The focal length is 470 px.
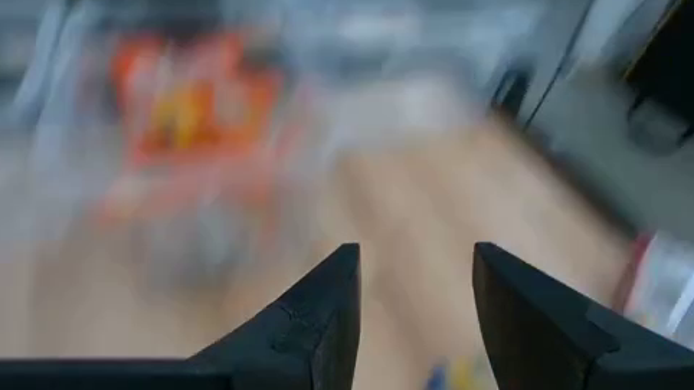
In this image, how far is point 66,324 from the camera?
1.181 ft

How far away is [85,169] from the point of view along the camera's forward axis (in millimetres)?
269

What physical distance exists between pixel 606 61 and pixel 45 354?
111.32 inches

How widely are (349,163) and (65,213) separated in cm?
27.1

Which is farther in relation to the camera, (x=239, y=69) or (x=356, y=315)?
(x=239, y=69)

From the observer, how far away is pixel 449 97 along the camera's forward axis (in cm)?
53.7

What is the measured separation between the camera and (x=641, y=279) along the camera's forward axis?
0.376 meters

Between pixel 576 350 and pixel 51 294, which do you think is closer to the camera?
pixel 576 350

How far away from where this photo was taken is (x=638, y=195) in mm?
1767

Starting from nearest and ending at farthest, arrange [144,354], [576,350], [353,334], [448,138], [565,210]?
[576,350] < [353,334] < [144,354] < [565,210] < [448,138]

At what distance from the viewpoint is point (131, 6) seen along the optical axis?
0.426 meters

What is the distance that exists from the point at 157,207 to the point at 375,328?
0.188m

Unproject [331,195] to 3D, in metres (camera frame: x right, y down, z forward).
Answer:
(-0.014, 0.000, 0.477)

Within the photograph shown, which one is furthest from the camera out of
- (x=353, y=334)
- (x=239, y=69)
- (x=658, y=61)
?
(x=658, y=61)

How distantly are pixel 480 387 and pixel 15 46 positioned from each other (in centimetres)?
51.4

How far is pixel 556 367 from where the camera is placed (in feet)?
0.219

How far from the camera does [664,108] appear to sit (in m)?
2.077

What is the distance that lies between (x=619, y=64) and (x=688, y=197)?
100.6 cm

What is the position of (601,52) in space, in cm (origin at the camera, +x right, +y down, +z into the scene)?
(139.2, -78.0, 242.7)

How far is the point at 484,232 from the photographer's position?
46.0 cm

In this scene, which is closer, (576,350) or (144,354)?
(576,350)

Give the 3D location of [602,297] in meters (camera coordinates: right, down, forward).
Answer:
(0.235, 0.094, 0.414)

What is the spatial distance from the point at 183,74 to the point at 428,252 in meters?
0.267
